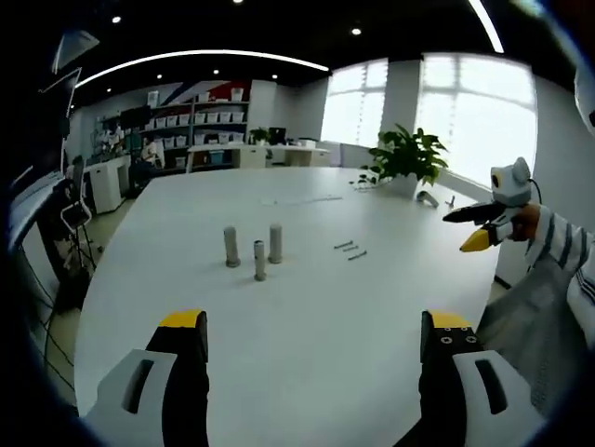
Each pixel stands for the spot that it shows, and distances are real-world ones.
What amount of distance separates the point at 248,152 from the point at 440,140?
271.5cm

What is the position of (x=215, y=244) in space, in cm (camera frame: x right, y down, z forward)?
(-18.5, 3.0, 35.1)

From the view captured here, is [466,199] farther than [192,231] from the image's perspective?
Yes

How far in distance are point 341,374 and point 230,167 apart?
5007mm

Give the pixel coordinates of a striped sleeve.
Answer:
(558,246)

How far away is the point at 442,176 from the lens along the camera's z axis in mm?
2096

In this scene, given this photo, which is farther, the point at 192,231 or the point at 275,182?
the point at 275,182

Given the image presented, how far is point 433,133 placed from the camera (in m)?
2.06

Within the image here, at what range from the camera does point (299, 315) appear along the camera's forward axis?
0.23 m

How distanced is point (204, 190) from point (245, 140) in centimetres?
472.7

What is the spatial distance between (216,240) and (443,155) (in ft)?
8.92

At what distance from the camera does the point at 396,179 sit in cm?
89.0

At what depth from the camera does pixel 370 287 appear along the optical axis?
29.6cm

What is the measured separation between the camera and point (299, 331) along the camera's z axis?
212mm

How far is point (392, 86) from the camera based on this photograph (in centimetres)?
230.6

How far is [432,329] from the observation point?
0.08m

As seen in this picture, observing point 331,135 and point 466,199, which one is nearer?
point 466,199

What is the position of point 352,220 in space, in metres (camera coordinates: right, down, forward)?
(0.116, -0.023, 0.536)
